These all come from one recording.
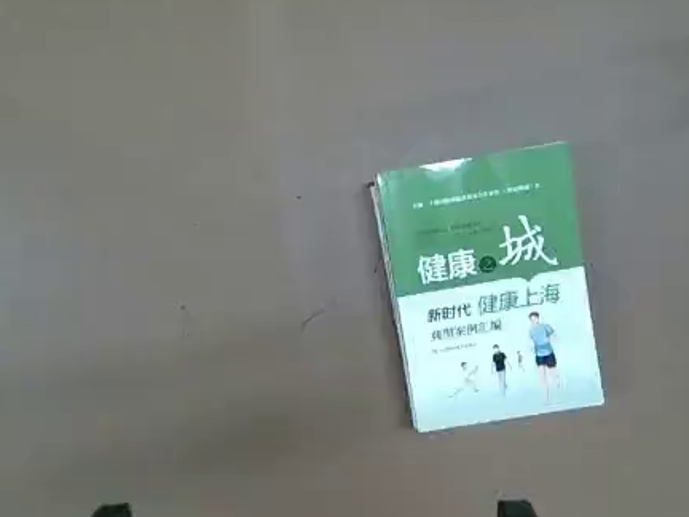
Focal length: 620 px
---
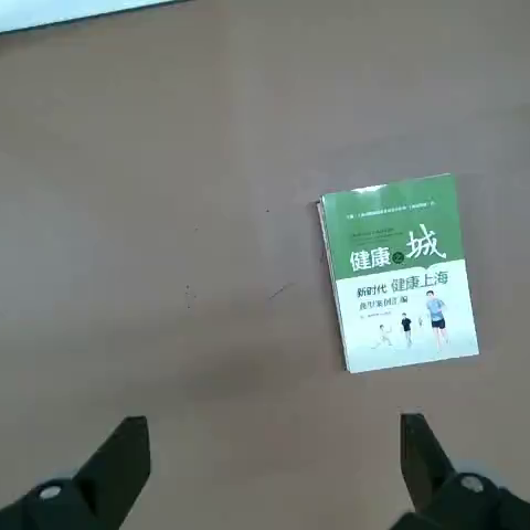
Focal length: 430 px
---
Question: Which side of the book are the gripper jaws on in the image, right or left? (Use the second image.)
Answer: Left

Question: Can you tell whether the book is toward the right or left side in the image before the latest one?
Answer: Right

